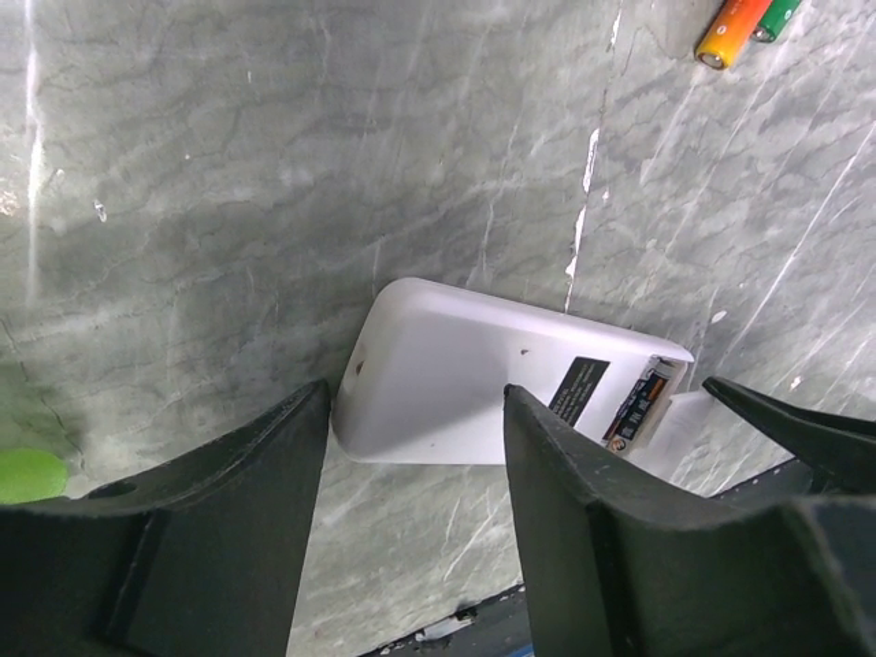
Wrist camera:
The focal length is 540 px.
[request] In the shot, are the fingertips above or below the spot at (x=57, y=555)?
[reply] In the shot, the fingertips are above the spot at (x=57, y=555).
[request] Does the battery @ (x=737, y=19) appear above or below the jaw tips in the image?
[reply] The battery @ (x=737, y=19) appears above the jaw tips in the image.
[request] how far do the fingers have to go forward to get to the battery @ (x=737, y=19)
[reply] 0.076 meters ahead.
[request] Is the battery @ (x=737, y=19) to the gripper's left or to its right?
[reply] Right, judging by the image.
